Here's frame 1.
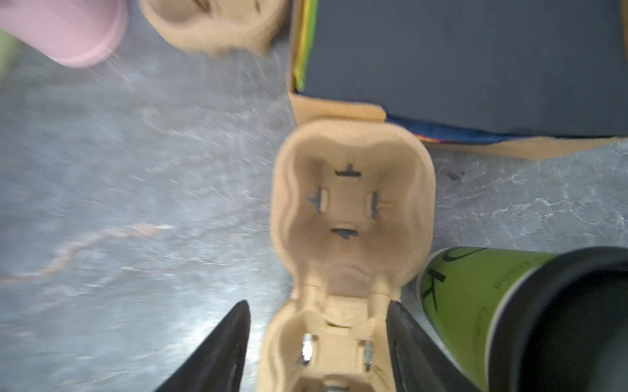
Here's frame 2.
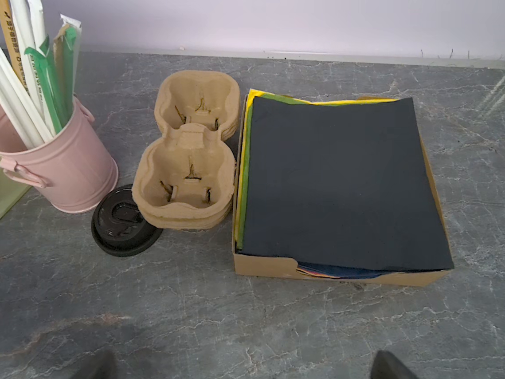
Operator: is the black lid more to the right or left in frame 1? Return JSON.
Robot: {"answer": "right"}
